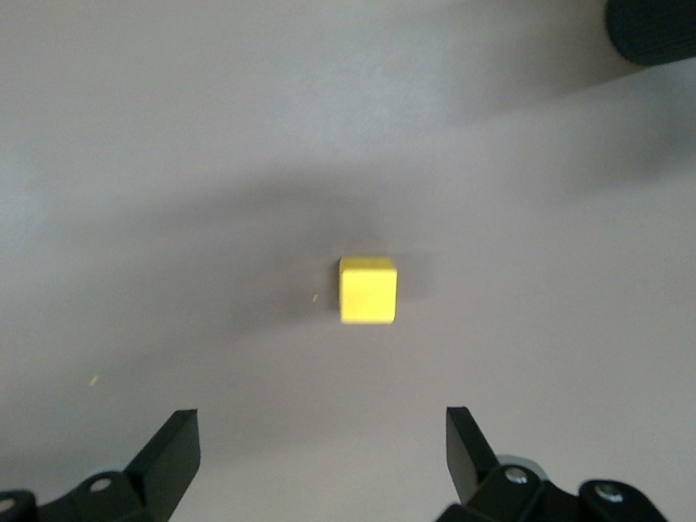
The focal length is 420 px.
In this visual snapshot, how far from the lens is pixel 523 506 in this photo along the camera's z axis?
0.093 meters

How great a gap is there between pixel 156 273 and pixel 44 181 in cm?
12.9

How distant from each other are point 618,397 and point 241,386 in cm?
43.5

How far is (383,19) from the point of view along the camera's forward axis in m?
0.371

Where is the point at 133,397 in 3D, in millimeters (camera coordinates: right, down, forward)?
(-235, 146, 451)

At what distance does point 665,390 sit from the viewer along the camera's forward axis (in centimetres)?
49.2

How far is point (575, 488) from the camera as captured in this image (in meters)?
0.524

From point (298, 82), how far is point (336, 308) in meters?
0.223

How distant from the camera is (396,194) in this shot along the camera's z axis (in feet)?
1.355

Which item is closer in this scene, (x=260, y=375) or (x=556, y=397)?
(x=260, y=375)

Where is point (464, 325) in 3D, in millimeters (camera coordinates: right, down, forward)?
(123, 68, 454)

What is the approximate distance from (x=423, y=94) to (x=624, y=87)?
0.196 metres

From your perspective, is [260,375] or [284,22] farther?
[260,375]

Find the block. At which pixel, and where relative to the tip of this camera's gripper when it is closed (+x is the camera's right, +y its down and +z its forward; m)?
[369,289], offset (0.028, -0.035, 0.226)

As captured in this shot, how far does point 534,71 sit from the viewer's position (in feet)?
1.282

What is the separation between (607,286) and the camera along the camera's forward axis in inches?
17.81

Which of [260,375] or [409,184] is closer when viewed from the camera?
[409,184]

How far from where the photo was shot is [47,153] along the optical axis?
38.1cm
